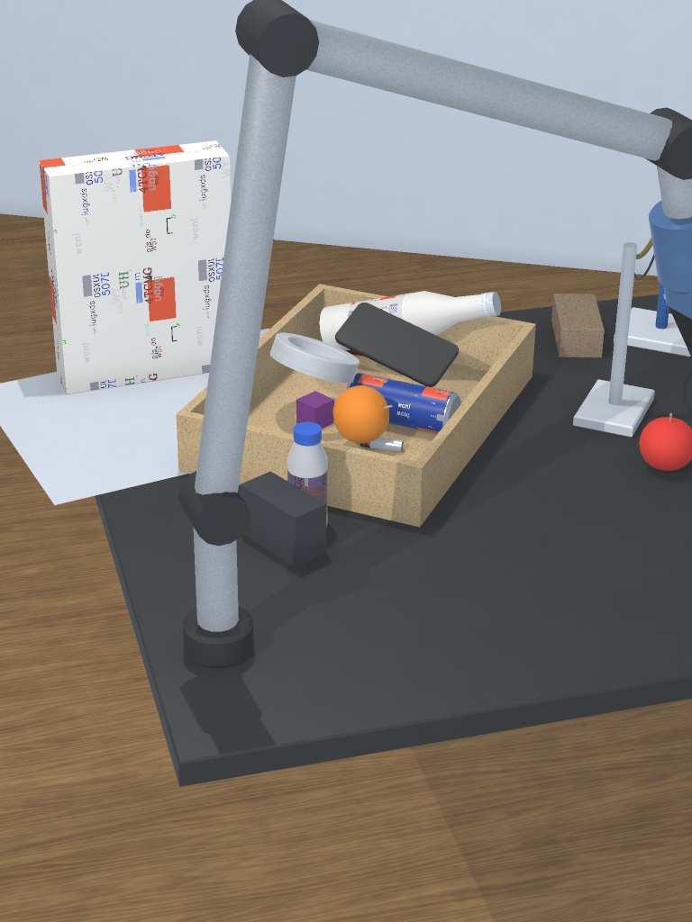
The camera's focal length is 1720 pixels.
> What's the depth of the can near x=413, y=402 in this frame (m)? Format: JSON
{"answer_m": 2.05}
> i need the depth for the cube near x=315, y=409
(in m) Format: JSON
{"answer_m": 2.06}
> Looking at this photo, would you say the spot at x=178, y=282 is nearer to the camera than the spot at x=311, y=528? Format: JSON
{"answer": false}
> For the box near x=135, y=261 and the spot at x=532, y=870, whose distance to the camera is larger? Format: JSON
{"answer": "spot at x=532, y=870"}
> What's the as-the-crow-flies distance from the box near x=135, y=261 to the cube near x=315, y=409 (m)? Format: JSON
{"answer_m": 0.29}
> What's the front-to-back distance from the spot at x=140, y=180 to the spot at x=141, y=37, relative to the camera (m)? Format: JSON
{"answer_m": 2.39}
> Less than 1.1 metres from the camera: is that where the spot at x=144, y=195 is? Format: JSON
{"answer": false}
